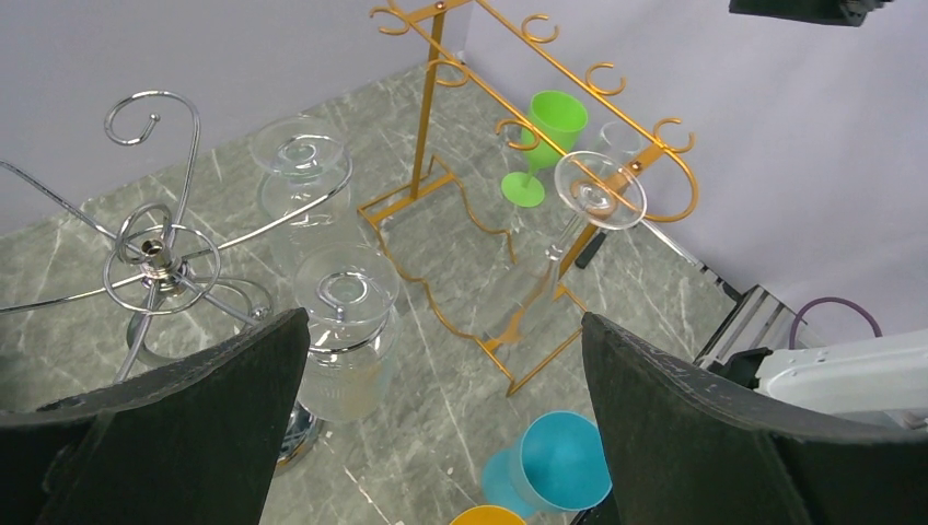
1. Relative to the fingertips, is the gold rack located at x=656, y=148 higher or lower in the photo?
Higher.
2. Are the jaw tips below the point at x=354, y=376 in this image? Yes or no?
No.
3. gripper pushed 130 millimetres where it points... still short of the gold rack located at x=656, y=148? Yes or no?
Yes.
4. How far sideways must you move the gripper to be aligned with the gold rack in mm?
159 millimetres to the right.
